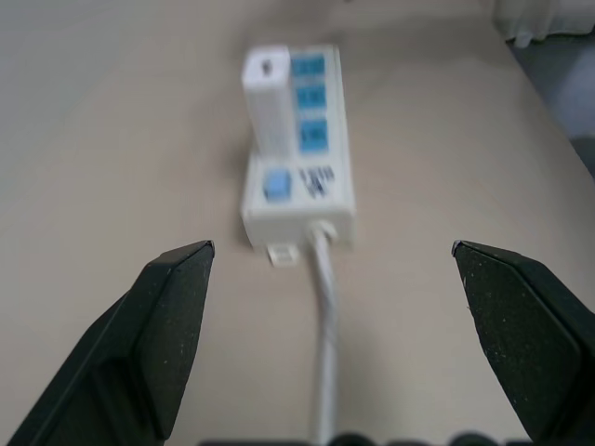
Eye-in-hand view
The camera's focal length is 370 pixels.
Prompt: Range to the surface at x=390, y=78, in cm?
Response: 30 cm.

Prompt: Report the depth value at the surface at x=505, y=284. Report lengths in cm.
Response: 8 cm.

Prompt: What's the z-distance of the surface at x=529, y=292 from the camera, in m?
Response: 0.07 m.

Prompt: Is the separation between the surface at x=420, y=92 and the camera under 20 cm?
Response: No.

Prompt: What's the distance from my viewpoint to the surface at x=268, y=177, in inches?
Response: 8 in.

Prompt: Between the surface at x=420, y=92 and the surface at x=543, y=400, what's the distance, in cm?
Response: 26 cm.

